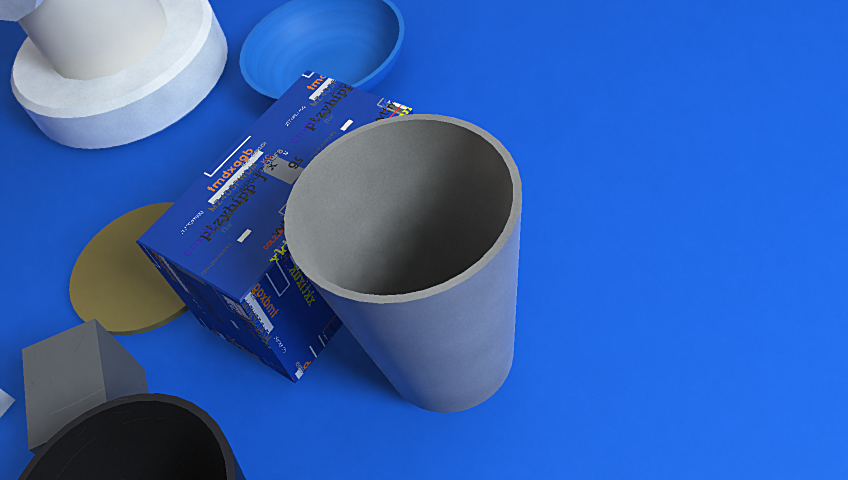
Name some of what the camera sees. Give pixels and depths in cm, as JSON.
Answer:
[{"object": "cup", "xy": [415, 237], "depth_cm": 34.7}]

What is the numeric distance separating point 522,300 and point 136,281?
20.6 centimetres

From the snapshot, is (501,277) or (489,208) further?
(489,208)

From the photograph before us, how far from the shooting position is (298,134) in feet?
1.198

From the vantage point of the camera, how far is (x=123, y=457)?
30.7 cm

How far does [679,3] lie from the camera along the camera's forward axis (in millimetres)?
482

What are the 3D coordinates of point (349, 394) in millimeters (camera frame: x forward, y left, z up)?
(363, 34, -71)

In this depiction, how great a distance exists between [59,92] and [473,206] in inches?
11.84

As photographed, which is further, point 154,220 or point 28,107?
point 28,107

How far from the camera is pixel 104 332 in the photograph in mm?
358

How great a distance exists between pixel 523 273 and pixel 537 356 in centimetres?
4.6

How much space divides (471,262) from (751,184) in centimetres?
15.2

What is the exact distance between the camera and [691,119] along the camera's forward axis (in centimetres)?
42.5

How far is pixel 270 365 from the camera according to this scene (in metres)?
0.373

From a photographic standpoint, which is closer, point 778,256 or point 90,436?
point 90,436

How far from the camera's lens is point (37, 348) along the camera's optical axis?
0.349 meters

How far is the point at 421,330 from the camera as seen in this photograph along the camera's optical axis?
0.272 meters

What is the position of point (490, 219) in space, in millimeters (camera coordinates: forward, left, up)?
(319, -27, 8)
